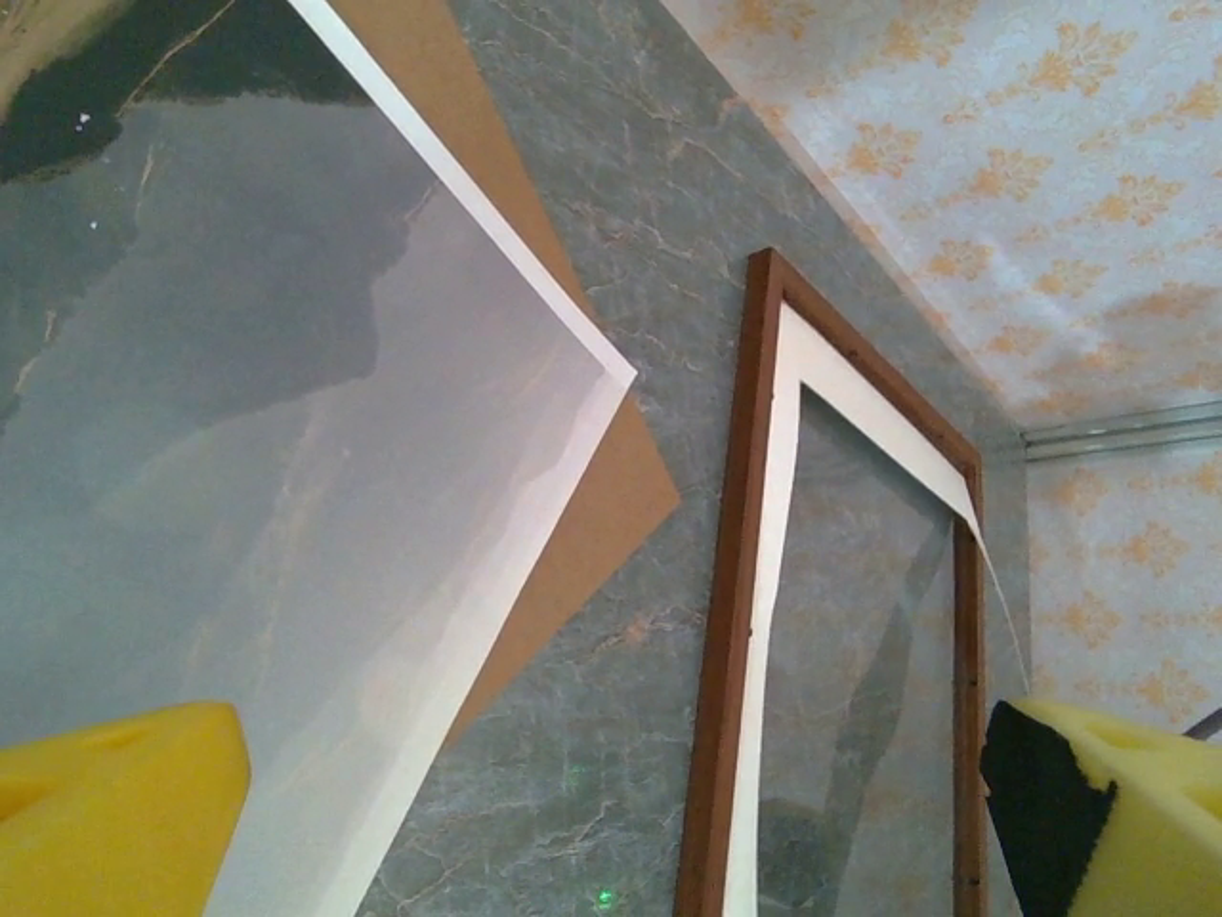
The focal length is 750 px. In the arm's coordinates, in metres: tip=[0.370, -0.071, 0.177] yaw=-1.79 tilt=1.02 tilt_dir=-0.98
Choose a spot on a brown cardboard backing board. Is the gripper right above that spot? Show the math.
Brown cardboard backing board: pixel (625, 495)
Going straight down, the gripper lands at: (172, 682)
Error right in the picture ≈ 0.180 m
Error up in the picture ≈ 0.072 m
Picture right, in the arm's axes = (cos(yaw), sin(yaw)) = (cos(-1.79), sin(-1.79)) = (-0.217, -0.976)
Picture up, in the arm's axes = (-sin(yaw), cos(yaw)) = (0.976, -0.217)
Move = error right × picture right + error up × picture up = 0.180 × (-0.217, -0.976) + 0.072 × (0.976, -0.217) = (0.031, -0.191) m
Target = tip + move = (0.370, -0.071) + (0.031, -0.191) = (0.401, -0.262) m
Distance to move = √(0.031² + (-0.191)²) = 0.193 m
Lined up (within 0.02 m)? 0.193 ≥ 0.02, so no
